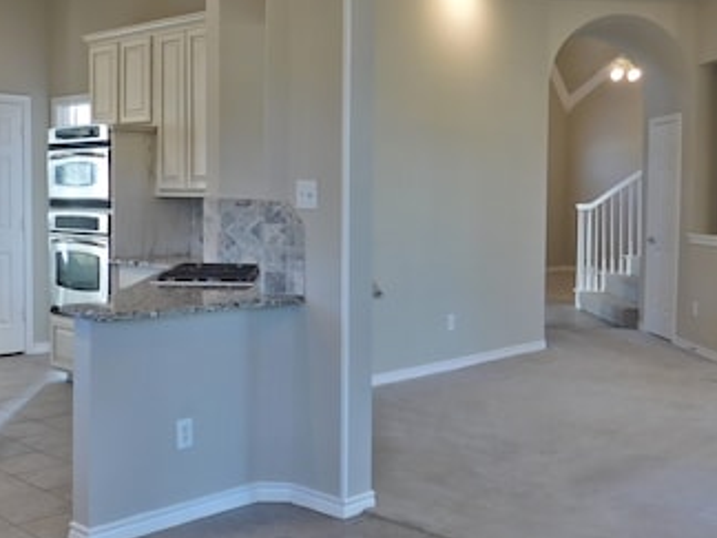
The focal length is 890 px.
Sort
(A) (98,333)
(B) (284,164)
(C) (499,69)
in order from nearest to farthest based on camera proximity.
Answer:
(A) (98,333), (B) (284,164), (C) (499,69)

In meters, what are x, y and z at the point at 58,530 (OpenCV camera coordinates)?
(-1.17, 1.02, 3.51)

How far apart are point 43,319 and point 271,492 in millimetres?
4228

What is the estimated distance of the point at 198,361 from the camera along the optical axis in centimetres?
361

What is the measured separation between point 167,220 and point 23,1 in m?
2.53

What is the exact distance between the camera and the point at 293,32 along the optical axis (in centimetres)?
372

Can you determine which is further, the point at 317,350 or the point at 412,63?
the point at 412,63

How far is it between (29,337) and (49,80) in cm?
213

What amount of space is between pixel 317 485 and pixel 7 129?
15.7ft

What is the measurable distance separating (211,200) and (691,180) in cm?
464

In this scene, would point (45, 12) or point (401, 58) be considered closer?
point (401, 58)

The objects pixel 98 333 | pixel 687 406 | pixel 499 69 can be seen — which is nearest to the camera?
pixel 98 333

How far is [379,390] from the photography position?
5.94 meters

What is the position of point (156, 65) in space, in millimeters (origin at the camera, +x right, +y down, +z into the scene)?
(-1342, -1350, 5855)

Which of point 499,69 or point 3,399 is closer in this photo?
point 3,399

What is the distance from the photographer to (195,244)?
6.19m

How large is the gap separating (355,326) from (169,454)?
35.3 inches

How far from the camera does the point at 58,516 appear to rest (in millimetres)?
3664

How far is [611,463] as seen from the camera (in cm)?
445

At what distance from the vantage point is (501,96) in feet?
22.9

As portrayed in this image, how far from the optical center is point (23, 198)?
7249 mm

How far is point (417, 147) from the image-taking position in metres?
6.25

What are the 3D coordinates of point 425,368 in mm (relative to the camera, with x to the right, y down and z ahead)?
(484, 713, 6463)
